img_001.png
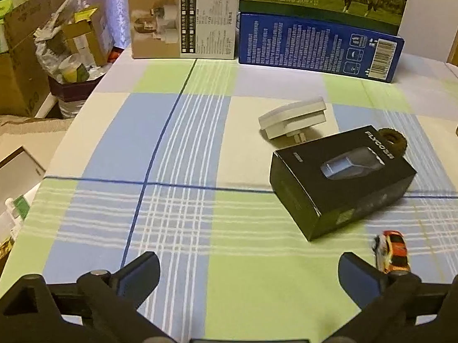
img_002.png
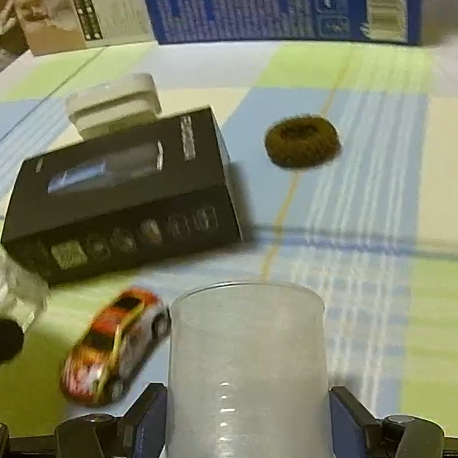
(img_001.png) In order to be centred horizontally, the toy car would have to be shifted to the left.
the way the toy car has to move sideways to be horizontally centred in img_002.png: right.
